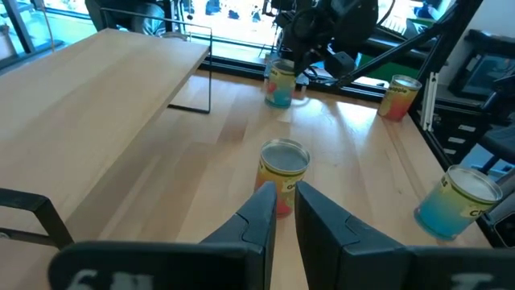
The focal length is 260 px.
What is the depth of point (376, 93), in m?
0.749
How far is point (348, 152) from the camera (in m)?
0.539
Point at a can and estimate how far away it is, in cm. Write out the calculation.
Location: (465, 193)
Opposite edges: (432, 235), (482, 174)
Size in the image = √((482 - 432)² + (235 - 174)²) = 79 px
Actual size ≈ 11.5 cm
Distance from the camera = focal length × actual size / size in the image = 260 × 11.5 / 79 = 37.8 cm
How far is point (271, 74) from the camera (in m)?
0.609
